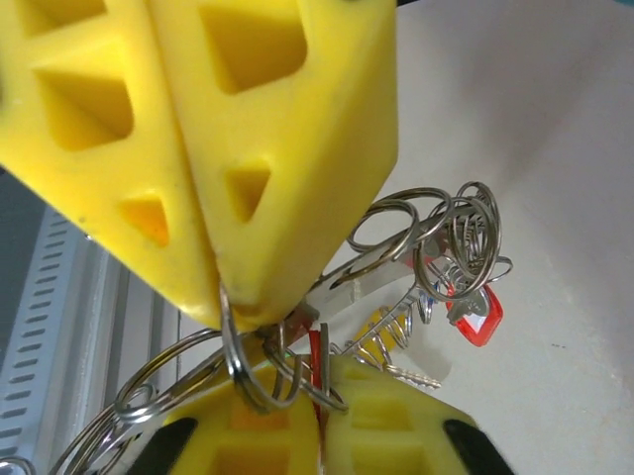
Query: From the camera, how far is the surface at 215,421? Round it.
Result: 6 centimeters
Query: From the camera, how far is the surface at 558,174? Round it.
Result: 28 centimeters
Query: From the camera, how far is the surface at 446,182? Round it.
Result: 29 centimeters
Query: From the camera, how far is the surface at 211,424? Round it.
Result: 6 centimeters
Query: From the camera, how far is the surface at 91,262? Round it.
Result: 31 centimeters
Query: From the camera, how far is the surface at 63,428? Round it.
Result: 24 centimeters
